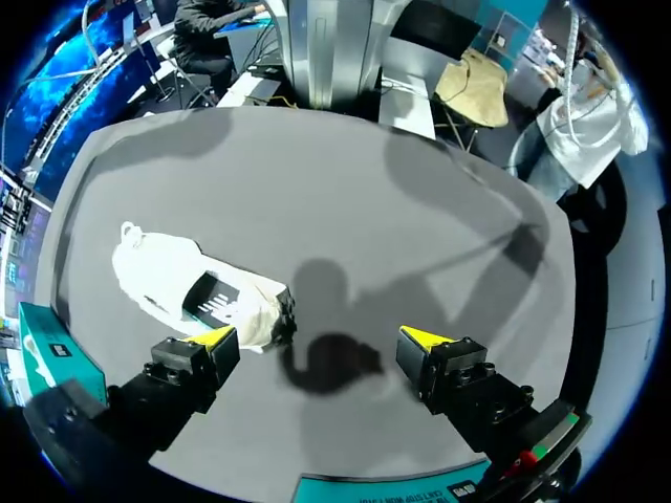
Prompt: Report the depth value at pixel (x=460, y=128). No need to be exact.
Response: approx. 50 inches

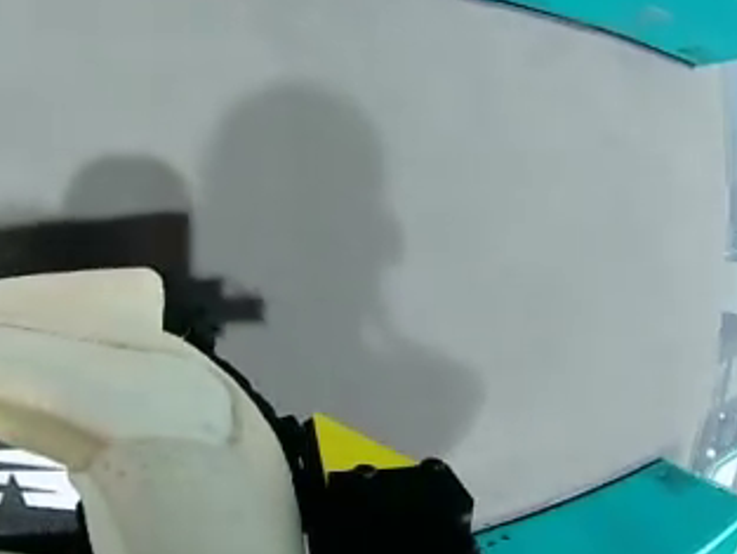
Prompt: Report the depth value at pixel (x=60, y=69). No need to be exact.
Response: approx. 9 inches

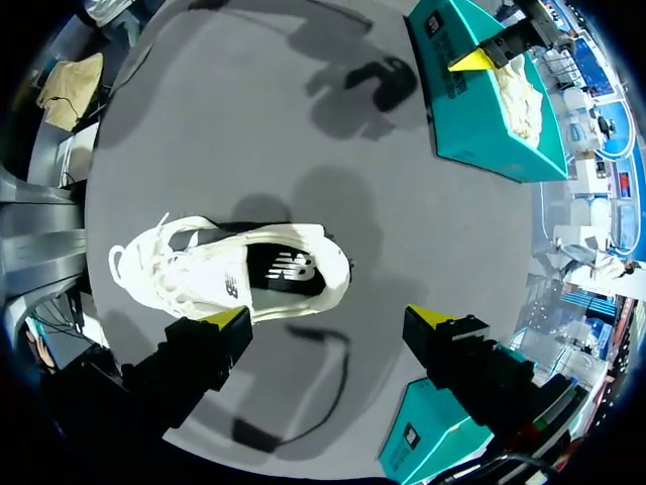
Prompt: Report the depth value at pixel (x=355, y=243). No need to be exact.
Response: approx. 11 inches

